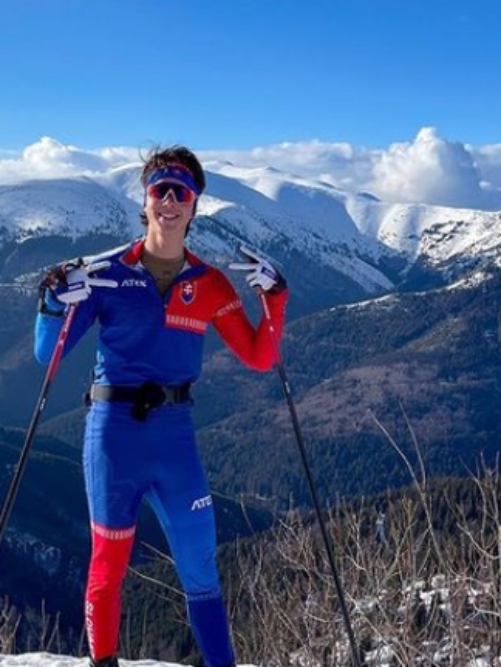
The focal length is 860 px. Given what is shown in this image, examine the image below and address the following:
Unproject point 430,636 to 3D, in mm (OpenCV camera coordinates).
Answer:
(2028, 3415, 9797)

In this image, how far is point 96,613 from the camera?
5777 mm

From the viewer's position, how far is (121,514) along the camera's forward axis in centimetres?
552

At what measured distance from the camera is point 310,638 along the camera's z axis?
10411mm

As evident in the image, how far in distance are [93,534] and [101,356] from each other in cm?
116

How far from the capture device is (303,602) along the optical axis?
11.2 meters

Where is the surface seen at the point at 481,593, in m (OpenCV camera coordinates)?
(2.58, 2.90, 9.68)

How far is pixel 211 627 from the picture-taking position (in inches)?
226

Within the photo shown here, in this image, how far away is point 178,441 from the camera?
558 cm

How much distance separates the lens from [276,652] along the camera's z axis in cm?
1102

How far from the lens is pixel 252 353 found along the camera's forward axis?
6.04 m

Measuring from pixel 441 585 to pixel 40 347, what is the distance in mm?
7156

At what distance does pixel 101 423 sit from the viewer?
556 centimetres

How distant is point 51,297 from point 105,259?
488mm

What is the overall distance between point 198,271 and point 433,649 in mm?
5799

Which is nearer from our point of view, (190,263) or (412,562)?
(190,263)

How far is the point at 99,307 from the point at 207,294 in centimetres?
74

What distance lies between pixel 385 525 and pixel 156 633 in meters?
14.4

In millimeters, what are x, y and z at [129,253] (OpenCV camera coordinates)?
(-818, -540, 5731)

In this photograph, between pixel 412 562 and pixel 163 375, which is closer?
pixel 163 375

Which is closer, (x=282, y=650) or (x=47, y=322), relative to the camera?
(x=47, y=322)
